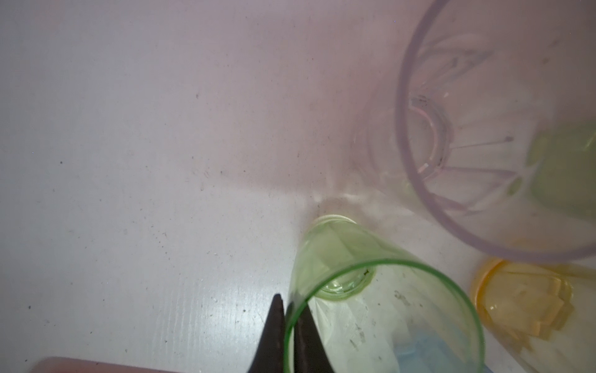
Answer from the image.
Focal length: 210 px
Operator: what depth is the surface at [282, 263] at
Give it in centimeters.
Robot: 15.9
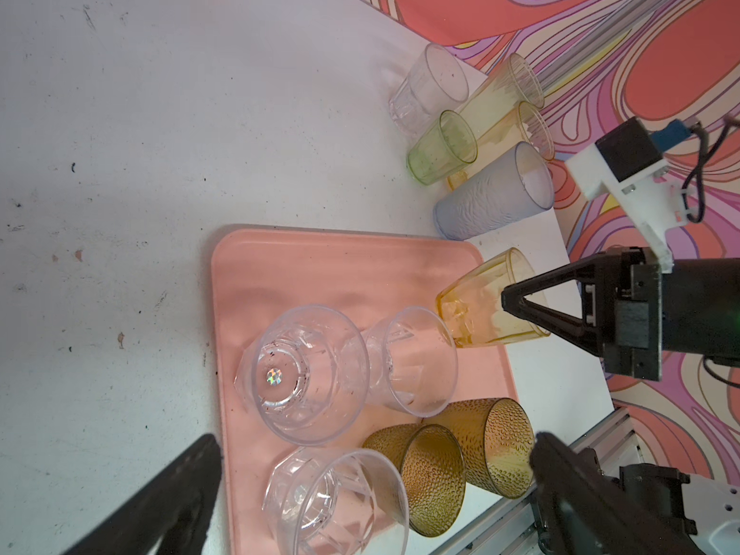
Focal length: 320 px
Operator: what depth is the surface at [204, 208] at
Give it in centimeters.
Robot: 28.7
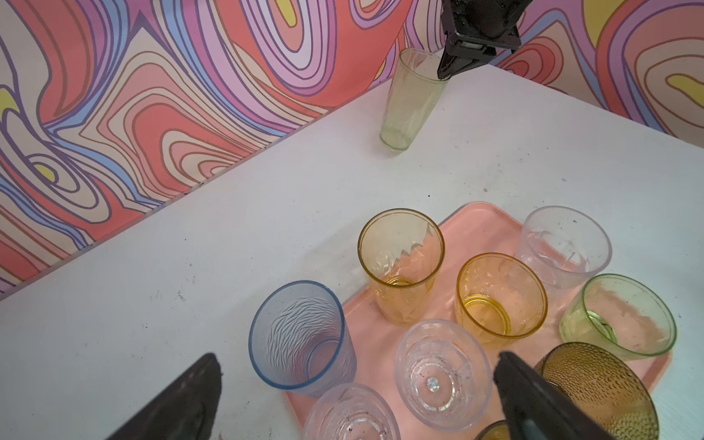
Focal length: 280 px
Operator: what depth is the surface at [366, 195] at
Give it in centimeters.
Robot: 50.4
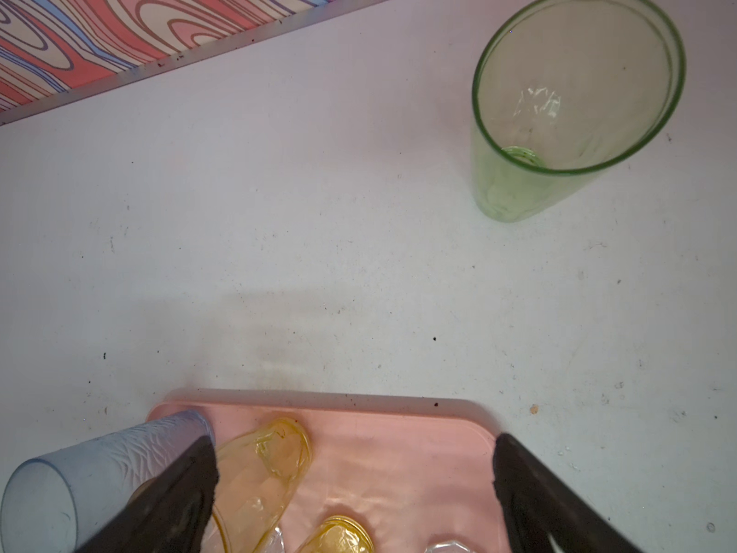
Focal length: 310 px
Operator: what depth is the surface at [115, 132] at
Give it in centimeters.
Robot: 41.1
